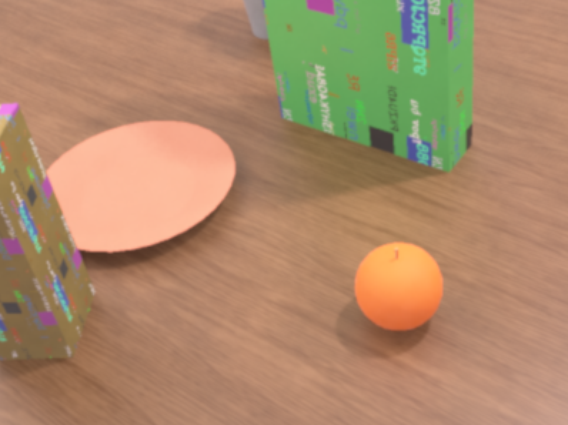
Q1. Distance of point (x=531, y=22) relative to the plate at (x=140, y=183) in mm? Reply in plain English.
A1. 514mm or so.

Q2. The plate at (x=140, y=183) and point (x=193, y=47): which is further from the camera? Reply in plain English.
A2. Point (x=193, y=47) is farther.

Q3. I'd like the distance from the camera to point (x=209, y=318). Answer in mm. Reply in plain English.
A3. 710mm, roughly.

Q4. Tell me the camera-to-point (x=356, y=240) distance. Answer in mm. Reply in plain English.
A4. Close to 755mm.

